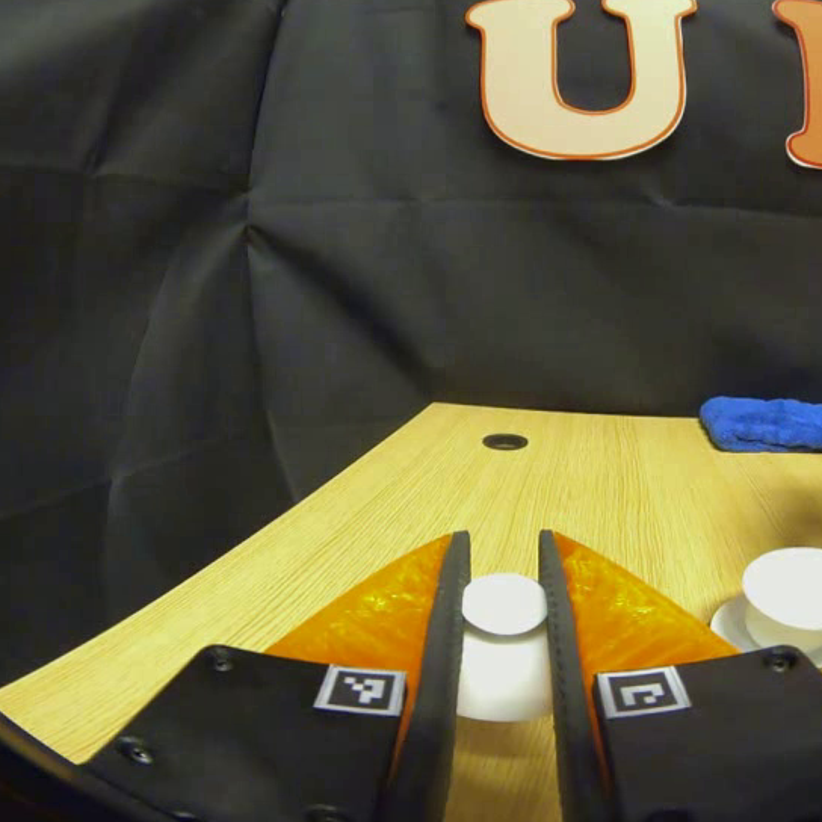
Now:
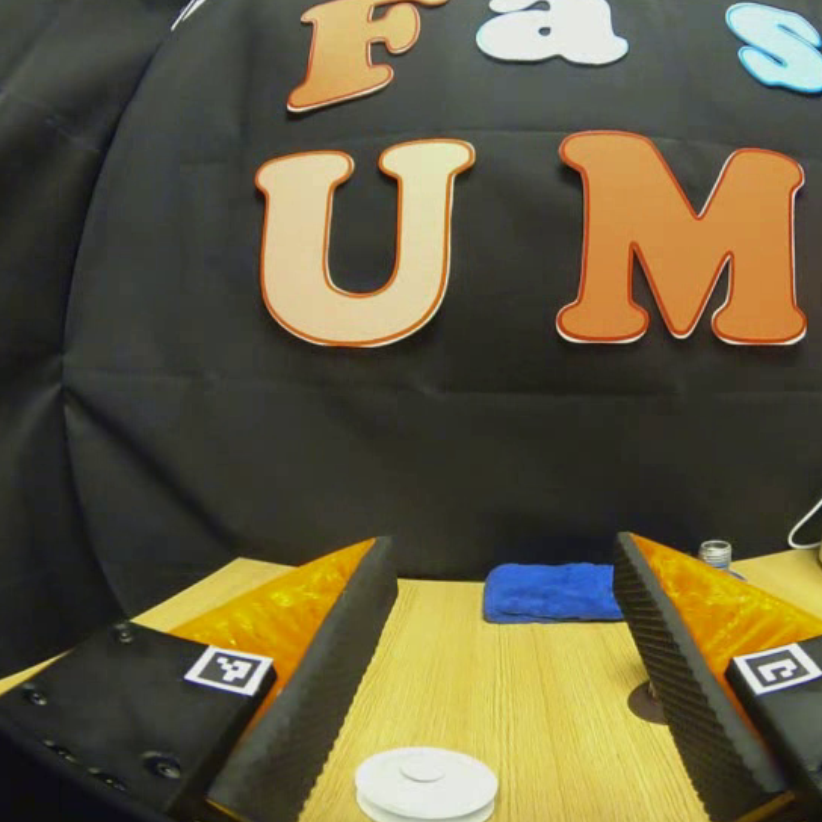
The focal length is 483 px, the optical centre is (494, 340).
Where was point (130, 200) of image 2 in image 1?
[318, 40]
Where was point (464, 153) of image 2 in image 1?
[686, 0]
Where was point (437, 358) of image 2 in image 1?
[673, 174]
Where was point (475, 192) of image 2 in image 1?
[699, 34]
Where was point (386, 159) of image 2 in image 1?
[608, 1]
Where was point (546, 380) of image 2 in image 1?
[777, 200]
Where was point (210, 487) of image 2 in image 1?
[420, 320]
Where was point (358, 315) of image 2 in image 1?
[594, 129]
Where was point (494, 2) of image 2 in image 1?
out of view
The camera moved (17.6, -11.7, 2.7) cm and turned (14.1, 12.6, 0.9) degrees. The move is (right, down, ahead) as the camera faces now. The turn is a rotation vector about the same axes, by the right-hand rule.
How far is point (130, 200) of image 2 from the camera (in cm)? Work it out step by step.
In image 1: (318, 40)
Lens distortion: too large to triangulate
Depth ≈ 59.0 cm
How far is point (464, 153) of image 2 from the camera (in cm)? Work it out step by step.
In image 1: (686, 0)
Lens distortion: too large to triangulate
Depth ≈ 62.6 cm
